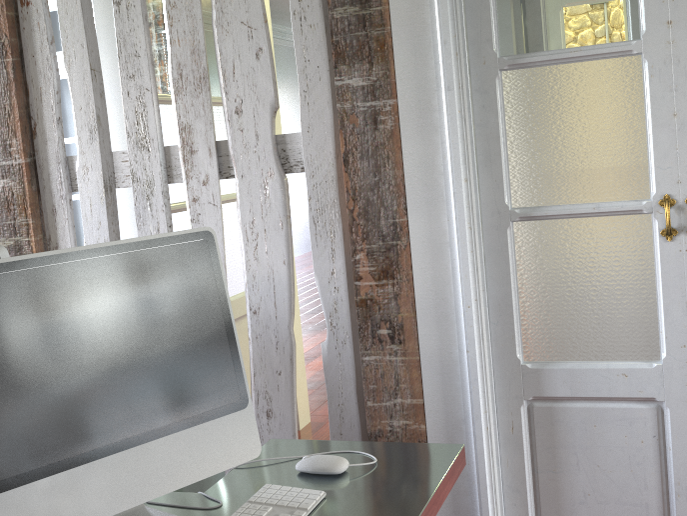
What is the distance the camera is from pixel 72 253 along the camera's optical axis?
4.57ft

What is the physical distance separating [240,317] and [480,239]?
1795 mm

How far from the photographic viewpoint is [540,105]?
2360 millimetres

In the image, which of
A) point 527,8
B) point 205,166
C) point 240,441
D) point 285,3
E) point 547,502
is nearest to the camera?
point 240,441

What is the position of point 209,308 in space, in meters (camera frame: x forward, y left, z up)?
(1.55, 0.23, -0.09)

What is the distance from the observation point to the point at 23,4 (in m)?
2.86

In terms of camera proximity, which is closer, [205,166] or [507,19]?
[507,19]

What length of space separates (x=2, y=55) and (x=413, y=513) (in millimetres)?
2154

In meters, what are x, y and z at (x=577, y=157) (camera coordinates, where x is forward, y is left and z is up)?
(2.35, -0.62, 0.27)

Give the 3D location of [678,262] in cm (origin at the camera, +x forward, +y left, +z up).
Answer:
(228, -87, -1)

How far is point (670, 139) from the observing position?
2.25 m

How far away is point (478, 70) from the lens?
2.39 m

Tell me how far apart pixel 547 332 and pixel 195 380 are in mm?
1240

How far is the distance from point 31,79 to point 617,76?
1.84 m

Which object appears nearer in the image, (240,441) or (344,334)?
(240,441)

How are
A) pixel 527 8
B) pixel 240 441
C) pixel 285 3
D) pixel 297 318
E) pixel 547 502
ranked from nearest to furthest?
1. pixel 240 441
2. pixel 527 8
3. pixel 547 502
4. pixel 297 318
5. pixel 285 3

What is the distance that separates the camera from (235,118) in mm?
2658

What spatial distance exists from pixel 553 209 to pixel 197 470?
1.30 m

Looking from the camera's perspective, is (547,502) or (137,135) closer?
(547,502)

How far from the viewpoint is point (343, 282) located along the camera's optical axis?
2.61 metres

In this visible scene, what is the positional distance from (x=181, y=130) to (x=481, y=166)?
0.94 metres

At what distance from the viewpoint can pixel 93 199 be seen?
2.87m

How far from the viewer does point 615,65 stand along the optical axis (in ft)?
7.48
